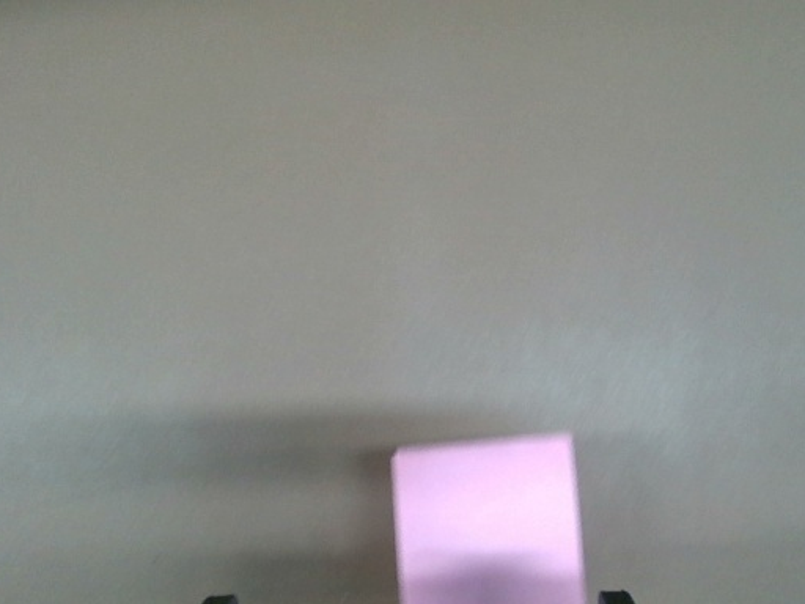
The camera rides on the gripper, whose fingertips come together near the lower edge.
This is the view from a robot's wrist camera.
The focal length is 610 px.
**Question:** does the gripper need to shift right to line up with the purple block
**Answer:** Yes.

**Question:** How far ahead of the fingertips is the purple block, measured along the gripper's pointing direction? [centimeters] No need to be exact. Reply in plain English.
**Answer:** Around 4 cm to go.

